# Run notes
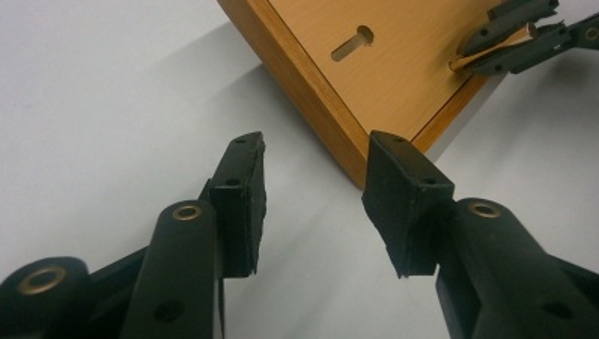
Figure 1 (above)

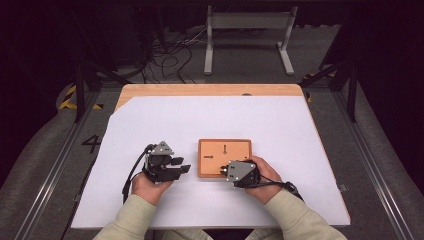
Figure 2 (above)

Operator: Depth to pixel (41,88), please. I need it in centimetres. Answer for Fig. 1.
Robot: 15.7 centimetres
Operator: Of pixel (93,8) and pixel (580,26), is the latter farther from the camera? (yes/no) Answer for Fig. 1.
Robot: No
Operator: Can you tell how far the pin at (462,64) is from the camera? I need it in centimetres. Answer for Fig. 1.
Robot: 17.4 centimetres
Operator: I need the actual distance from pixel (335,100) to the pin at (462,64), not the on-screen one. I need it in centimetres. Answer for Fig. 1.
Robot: 8.2 centimetres
